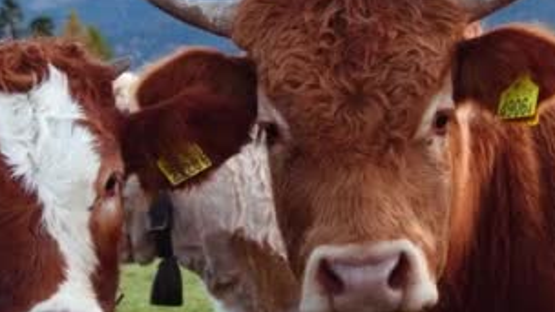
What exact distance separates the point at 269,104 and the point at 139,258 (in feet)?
17.9

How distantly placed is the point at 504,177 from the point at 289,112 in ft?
4.02

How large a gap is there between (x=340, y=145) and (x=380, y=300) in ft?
2.25

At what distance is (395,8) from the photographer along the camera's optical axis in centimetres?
560

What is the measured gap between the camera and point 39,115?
533cm

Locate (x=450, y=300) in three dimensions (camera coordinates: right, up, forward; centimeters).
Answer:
(77, -65, 598)

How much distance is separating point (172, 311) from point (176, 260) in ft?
40.1

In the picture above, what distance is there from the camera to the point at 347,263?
4.98 meters

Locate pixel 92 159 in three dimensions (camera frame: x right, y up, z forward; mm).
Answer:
(-755, -16, 5312)

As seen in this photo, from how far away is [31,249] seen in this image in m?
5.09

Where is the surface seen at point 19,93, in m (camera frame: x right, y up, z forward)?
(-1.07, 0.26, 5.39)

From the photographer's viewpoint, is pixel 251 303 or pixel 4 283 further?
pixel 251 303

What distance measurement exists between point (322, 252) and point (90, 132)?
1101 mm

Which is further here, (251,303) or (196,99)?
(251,303)

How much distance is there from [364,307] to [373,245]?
24cm

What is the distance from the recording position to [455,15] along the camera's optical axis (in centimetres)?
569

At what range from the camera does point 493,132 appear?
20.1 ft

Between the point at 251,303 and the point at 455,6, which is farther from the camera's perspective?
the point at 251,303

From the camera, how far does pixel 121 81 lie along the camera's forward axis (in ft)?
30.2

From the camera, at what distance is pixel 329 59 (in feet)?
17.9

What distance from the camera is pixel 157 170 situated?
607 centimetres
